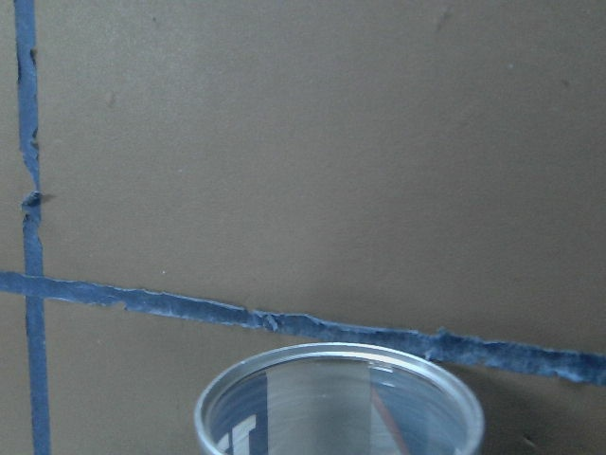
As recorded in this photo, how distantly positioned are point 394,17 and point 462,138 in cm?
4.5

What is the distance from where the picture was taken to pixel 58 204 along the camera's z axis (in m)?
0.185

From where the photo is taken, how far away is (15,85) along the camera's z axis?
0.604ft

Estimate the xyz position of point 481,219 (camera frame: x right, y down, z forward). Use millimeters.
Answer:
(57, -3, 141)

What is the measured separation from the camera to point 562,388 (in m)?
0.141

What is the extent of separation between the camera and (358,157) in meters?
0.149

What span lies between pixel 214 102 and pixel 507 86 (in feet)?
0.323

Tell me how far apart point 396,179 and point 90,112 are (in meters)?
0.123

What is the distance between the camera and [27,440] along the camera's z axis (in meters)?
0.207

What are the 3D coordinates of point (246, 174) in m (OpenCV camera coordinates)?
(-0.021, -0.020, 0.161)

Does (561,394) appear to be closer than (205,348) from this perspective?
Yes

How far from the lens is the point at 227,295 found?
16.9cm

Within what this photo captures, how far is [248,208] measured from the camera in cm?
16.2

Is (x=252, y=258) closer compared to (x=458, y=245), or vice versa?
(x=458, y=245)

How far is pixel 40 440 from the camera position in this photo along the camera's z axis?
0.671ft

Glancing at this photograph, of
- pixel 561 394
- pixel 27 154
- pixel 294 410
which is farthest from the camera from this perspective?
pixel 27 154

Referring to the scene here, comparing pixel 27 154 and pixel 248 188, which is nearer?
pixel 248 188

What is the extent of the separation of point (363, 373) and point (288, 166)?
0.254ft

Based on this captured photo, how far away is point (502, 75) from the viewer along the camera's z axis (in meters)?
0.135

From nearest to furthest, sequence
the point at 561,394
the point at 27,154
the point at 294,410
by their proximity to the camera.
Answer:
the point at 561,394 → the point at 294,410 → the point at 27,154

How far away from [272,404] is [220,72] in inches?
4.80

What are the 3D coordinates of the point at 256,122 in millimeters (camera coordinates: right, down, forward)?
(-17, -38, 158)
